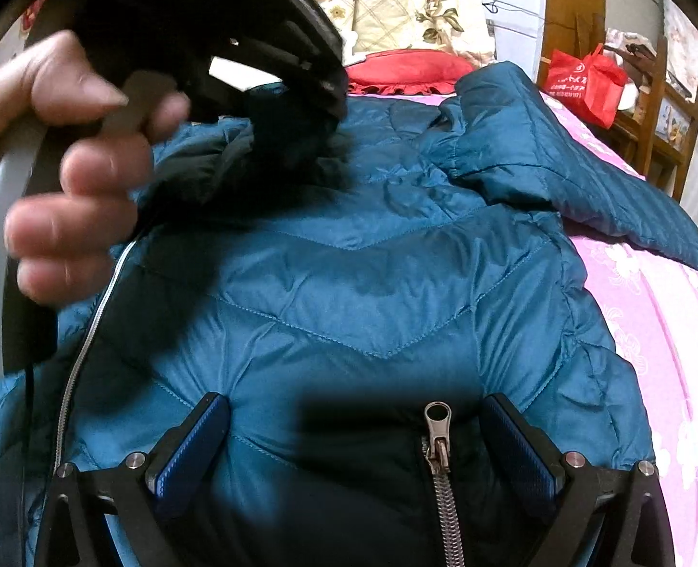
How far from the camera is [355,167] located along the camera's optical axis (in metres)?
0.193

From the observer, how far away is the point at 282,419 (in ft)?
0.305

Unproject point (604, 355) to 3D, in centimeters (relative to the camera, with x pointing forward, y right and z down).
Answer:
(9.1, 11.2, 2.8)

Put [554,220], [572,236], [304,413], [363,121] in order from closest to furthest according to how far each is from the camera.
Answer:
[304,413] < [554,220] < [572,236] < [363,121]

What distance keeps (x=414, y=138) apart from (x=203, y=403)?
233 millimetres

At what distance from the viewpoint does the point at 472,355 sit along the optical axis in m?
0.103

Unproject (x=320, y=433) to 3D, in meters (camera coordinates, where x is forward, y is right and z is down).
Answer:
(0.091, -0.010, 0.050)

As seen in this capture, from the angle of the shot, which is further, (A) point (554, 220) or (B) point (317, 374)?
(A) point (554, 220)

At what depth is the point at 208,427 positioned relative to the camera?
8.1cm

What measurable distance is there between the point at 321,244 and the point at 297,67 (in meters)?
0.095

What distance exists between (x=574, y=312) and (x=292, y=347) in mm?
126

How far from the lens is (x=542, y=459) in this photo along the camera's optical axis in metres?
0.057

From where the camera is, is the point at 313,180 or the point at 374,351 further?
the point at 313,180

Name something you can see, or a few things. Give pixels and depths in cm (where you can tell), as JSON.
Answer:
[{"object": "teal quilted jacket", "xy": [373, 269], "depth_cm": 13.2}, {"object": "wooden chair", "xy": [653, 113]}, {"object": "floral quilt", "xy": [410, 8]}]

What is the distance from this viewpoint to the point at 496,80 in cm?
19.5

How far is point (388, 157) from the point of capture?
19.9 cm

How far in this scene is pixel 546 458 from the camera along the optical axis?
0.186 ft

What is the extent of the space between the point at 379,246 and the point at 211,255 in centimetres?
8.7
